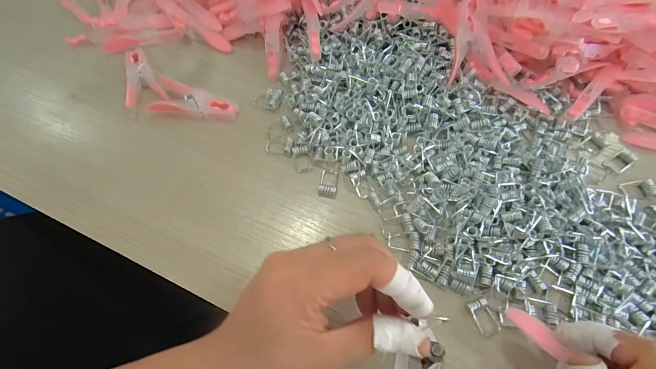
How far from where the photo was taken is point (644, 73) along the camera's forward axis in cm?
29.0

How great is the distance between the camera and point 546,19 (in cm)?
28.0

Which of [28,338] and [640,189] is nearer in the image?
[640,189]

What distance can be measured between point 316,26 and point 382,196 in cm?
17.6

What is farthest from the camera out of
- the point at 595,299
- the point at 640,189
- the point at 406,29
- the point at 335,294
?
the point at 406,29

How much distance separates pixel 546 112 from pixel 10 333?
0.542 m

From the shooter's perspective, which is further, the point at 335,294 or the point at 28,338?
the point at 28,338

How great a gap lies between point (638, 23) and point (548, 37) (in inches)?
2.79

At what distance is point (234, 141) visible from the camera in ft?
0.995

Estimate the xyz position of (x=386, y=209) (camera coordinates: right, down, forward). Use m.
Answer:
(0.045, 0.019, 0.262)

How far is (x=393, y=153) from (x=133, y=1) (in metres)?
0.339

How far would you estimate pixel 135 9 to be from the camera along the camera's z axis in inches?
14.74

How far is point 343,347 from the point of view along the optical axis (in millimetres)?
164

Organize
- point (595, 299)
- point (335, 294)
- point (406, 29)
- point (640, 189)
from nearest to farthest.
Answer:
point (335, 294)
point (595, 299)
point (640, 189)
point (406, 29)

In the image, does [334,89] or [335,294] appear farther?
[334,89]

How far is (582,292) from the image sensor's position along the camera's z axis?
0.226 metres

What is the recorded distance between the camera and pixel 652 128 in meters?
0.284

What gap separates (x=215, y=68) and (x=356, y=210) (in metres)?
0.210

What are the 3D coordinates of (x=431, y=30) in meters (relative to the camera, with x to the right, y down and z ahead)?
(0.097, -0.144, 0.321)

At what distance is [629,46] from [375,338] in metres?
0.332

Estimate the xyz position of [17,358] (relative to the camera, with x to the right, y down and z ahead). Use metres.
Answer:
(-0.312, 0.175, 0.345)

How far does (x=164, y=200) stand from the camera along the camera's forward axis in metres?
0.285

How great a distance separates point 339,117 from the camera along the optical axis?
0.968 feet
